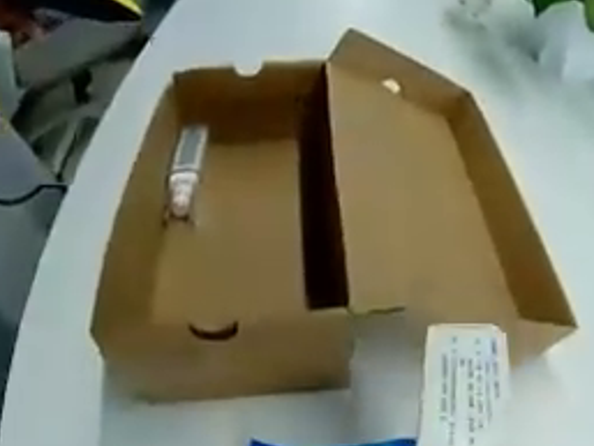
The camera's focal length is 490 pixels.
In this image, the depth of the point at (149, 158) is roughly 39 centimeters.
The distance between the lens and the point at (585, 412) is 28 centimeters.
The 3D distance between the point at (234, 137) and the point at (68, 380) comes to 29 centimeters.
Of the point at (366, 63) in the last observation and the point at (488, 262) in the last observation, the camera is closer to the point at (488, 262) in the last observation.
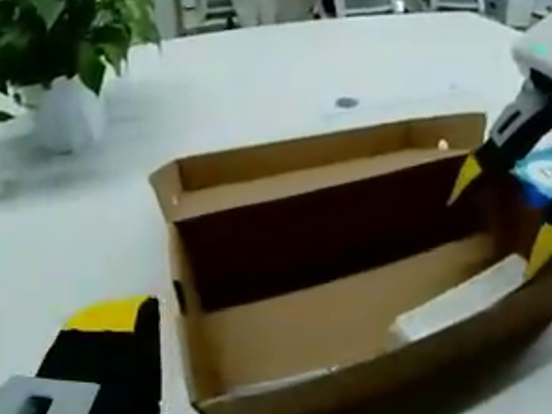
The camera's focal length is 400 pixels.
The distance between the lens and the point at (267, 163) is 46 centimeters.
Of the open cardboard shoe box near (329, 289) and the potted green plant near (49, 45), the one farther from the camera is the potted green plant.
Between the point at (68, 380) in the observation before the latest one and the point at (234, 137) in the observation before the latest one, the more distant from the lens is the point at (234, 137) in the observation before the latest one.
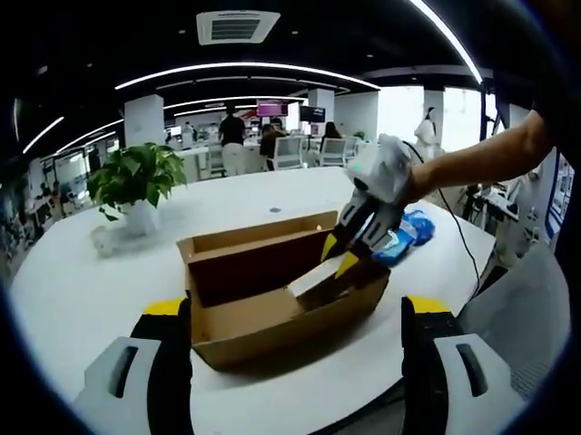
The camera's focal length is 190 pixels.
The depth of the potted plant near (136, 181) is 40 centimeters.
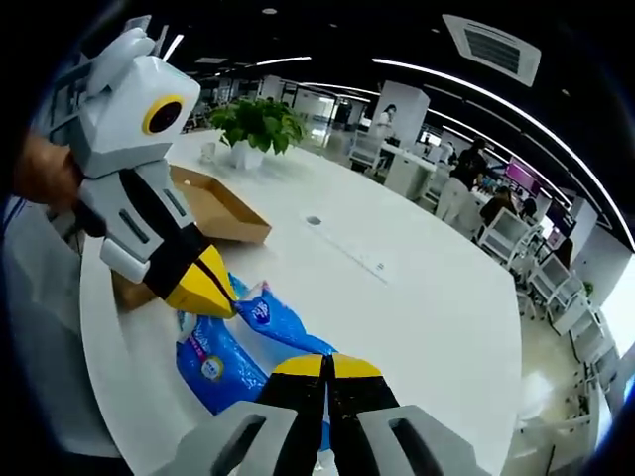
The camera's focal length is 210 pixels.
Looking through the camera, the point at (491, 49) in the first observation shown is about 68 centimeters away.
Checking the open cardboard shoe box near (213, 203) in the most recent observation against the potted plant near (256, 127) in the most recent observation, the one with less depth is the open cardboard shoe box.
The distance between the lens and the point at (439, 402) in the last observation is 24 centimeters.
